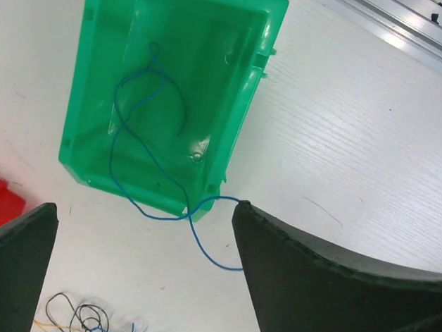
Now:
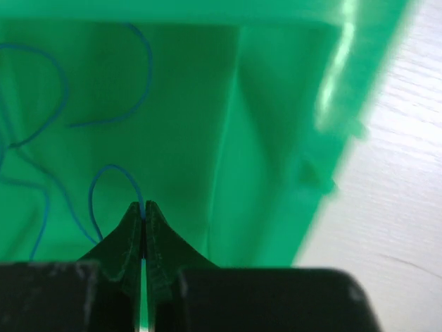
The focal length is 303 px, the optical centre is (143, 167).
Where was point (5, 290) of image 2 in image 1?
on the gripper
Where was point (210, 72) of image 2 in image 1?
[226, 59]
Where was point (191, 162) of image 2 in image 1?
[205, 109]
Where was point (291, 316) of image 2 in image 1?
on the gripper
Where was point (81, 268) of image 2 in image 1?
on the gripper
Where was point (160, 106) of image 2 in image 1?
[197, 73]
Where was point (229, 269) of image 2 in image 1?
on the gripper
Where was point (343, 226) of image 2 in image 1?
[284, 172]
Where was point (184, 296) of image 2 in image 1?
on the gripper
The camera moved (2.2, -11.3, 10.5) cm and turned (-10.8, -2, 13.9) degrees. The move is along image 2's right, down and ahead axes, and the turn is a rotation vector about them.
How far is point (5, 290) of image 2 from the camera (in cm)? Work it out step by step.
In image 1: it moves with the camera, so can't triangulate
Depth by eye ≈ 3.0 cm
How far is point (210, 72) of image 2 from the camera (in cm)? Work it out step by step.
In image 1: (226, 59)
Lens distortion: small
Corrected for the turn = (226, 59) rotated by (10.8, 2, -13.9) degrees = (207, -33)
Parallax in y = -33 − 72 = -105 px
Pixels from centre = -33 − 167 = -200 px
Depth = (focal length × move down − pixels from centre × move ahead) / parallax = (303 × (-11.3) − (-200) × 10.5) / (-105) = (-3423.9 − (-2100)) / (-105) = -1323.9 / (-105) = 12.6 cm
